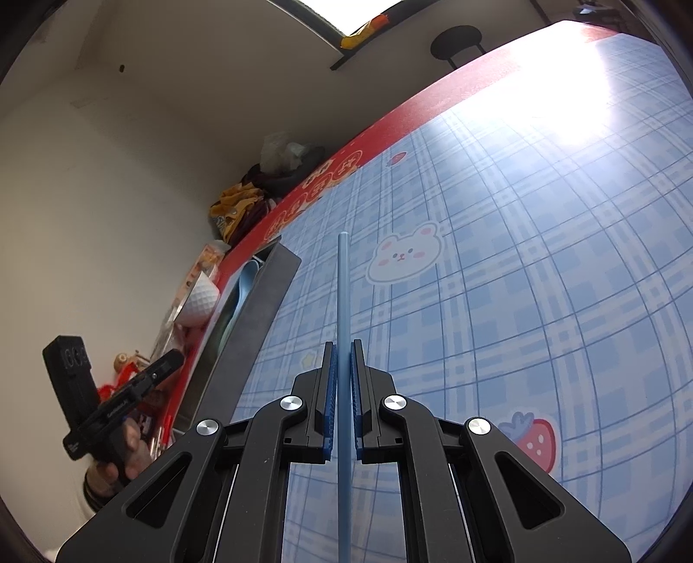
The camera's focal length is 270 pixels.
Of point (459, 97) and point (376, 380), the shallower in depth is point (376, 380).
Of the blue checked mat at (519, 303) and point (199, 235), the shallower in depth is the blue checked mat at (519, 303).
Of point (199, 95) and point (434, 490), the shallower in depth is point (434, 490).
Of point (188, 347) and point (534, 271), the shallower in depth is point (534, 271).
The distance of point (434, 490) from the blue checked mat at (519, 303) is about 95 mm.
